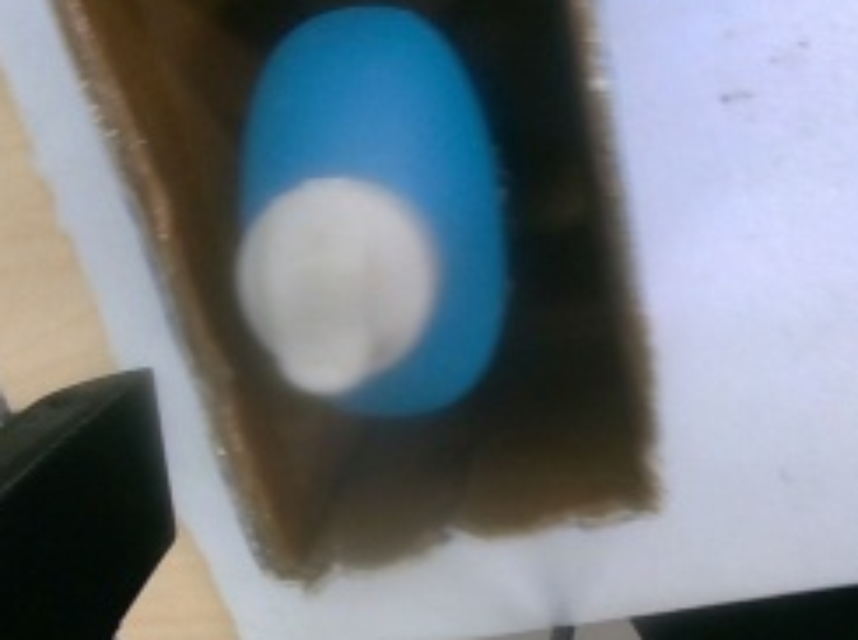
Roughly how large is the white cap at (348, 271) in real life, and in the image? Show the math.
True size ≈ 3.3 cm
Opposite edges: (260, 335), (422, 219)
Apparent size = √((422 - 260)² + (335 - 219)²) = 199 px
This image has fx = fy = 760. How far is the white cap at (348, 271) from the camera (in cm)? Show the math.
Depth = focal length × true size / apparent size = 760 × 3.3 / 199 = 12.6 cm
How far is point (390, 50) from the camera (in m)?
0.146
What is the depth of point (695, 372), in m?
0.321
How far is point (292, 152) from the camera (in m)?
0.139
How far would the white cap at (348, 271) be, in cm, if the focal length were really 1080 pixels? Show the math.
Depth = focal length × true size / apparent size = 1080 × 3.3 / 199 = 17.9 cm
